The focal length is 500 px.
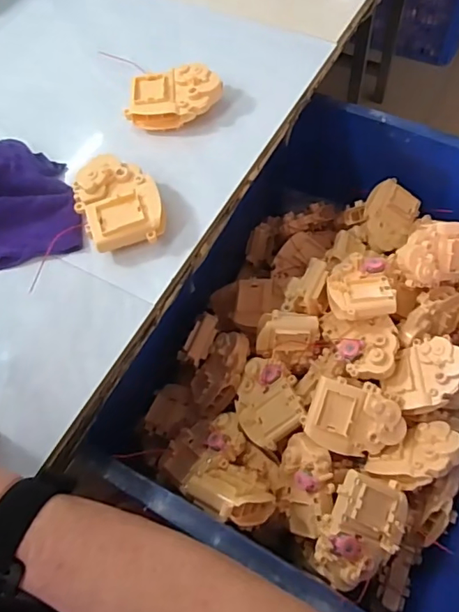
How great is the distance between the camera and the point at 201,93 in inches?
19.89

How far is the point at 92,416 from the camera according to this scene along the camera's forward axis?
41.6cm

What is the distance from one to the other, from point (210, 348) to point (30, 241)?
24.2 cm

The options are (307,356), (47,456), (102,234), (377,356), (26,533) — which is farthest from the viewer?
(307,356)

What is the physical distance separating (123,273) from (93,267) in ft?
0.09

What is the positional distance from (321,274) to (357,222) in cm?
16.9

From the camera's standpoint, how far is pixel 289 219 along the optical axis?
0.70m

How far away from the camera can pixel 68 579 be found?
0.28m

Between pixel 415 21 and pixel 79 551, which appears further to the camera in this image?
pixel 415 21

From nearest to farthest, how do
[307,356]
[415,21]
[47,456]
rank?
1. [47,456]
2. [307,356]
3. [415,21]

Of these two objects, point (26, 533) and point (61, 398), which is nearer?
point (26, 533)

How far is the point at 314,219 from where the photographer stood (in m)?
0.70

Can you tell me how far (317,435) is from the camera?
0.51 meters

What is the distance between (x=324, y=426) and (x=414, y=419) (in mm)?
106

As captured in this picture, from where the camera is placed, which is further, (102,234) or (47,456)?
(102,234)

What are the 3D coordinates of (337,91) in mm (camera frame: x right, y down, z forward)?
(274, -540, 1207)

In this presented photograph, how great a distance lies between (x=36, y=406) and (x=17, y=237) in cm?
16.0

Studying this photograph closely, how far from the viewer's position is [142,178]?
465mm

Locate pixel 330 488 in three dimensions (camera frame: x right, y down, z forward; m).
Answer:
(0.098, 0.174, 0.491)

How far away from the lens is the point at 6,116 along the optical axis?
0.55 m

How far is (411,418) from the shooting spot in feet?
1.76

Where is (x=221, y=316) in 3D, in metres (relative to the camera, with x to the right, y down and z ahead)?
(-0.009, 0.012, 0.667)

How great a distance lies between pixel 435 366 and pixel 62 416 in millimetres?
359
